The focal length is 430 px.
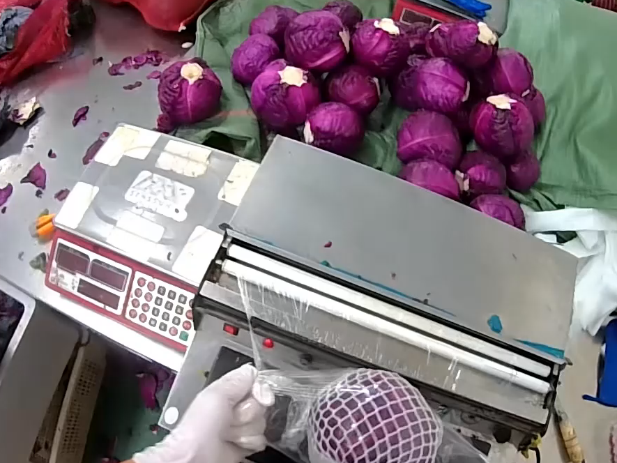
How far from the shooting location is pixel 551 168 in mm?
767

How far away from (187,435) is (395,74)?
0.721 m

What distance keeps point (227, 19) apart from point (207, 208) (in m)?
0.568

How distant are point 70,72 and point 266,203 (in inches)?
29.43

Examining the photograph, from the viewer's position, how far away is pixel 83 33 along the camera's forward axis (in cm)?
96.9

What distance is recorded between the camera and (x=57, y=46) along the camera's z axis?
86.7 centimetres

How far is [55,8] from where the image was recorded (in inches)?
33.10

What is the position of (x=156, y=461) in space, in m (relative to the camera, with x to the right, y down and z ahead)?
(-0.129, 0.185, 0.303)

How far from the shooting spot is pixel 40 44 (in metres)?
0.841

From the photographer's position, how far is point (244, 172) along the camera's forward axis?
63.8 cm

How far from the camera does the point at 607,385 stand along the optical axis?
1.907ft

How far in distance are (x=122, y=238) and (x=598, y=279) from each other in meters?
0.779

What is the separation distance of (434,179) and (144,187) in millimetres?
442

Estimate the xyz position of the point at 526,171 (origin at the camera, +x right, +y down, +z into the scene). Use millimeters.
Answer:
(401, -123, 723)

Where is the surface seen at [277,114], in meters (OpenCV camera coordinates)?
(-0.056, -0.209, 0.747)

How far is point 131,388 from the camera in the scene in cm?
128.9

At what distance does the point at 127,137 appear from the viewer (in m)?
0.661
